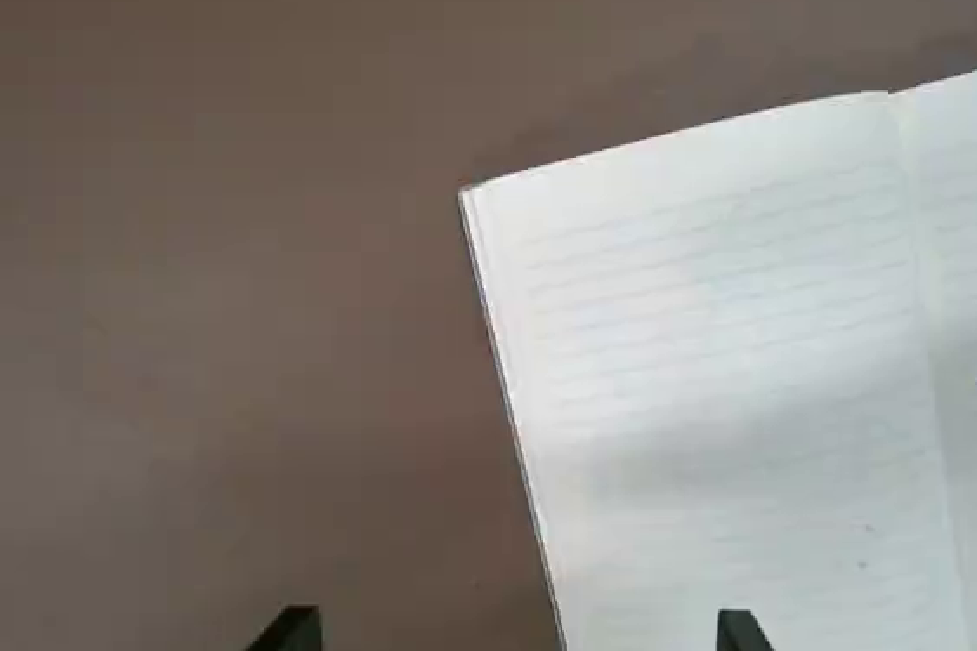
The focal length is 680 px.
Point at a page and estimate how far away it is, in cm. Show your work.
Location: (703, 313)
Opposite edges: (527, 482), (930, 389)
Apparent span = sqrt((930 - 527)**2 + (482 - 389)**2) = 414 px
Actual span ~ 14.3 cm
Depth = focal length * actual span / apparent span = 680 * 14.3 / 414 = 23.5 cm
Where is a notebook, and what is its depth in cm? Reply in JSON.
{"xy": [804, 337], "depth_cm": 22.6}
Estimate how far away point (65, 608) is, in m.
0.259
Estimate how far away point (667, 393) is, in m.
0.232
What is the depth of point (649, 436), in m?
0.236
